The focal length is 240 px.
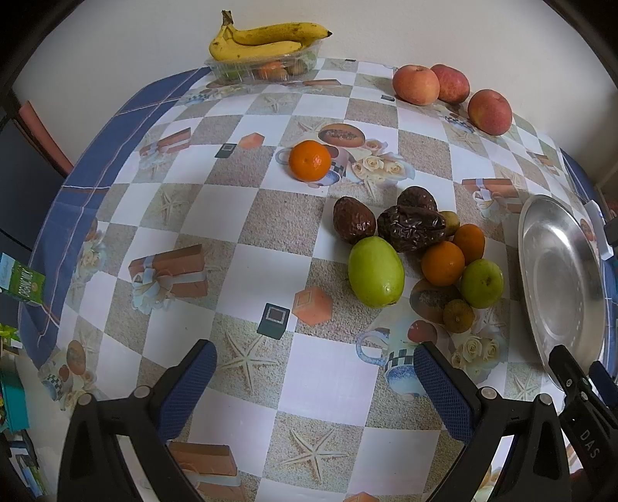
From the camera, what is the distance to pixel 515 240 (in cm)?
19.3

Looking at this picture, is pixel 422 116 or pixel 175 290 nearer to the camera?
pixel 175 290

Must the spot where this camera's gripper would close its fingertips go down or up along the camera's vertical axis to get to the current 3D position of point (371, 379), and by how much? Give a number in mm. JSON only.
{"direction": "down", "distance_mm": 45}

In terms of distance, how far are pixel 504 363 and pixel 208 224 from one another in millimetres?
309

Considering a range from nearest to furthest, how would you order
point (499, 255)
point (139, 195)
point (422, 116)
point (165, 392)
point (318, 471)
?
point (165, 392) < point (318, 471) < point (499, 255) < point (139, 195) < point (422, 116)

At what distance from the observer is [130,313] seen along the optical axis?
17.8 cm

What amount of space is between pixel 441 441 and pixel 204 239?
27.3cm

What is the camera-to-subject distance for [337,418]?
150 mm

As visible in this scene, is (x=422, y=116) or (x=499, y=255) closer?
(x=499, y=255)

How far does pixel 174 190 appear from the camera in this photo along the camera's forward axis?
0.735 ft

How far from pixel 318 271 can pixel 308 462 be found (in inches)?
6.03

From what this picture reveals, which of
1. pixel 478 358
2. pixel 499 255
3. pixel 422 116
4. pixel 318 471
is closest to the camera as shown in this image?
pixel 318 471

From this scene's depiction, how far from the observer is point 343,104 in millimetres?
259

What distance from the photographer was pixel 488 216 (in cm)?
20.3

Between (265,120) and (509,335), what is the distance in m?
0.364

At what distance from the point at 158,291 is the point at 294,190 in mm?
159

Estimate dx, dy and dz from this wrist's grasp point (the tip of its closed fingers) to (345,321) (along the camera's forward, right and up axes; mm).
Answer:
(43, 24, -2)

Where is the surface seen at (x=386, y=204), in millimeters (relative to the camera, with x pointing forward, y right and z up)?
(208, 69, 63)

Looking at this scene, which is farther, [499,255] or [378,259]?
[499,255]

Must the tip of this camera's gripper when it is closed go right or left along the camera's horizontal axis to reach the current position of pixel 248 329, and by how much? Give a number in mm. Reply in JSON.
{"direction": "left", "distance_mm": 49}

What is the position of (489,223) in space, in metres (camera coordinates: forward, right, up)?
(0.200, 0.191, 0.052)

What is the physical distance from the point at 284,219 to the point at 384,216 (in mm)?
87

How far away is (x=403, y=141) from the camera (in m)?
0.232

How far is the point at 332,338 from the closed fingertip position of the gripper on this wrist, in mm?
44

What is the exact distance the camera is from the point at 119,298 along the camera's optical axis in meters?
0.183

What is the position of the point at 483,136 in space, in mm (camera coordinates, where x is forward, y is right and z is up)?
(245, 259, 205)

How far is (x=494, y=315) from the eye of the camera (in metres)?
0.169
